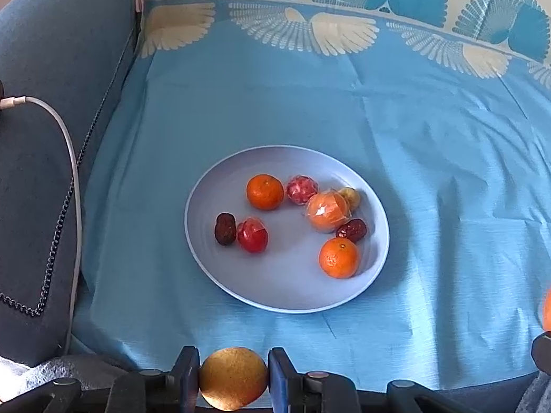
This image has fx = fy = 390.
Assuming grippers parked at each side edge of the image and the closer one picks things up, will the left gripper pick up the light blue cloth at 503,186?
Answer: no
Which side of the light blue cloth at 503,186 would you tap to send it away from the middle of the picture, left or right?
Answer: left
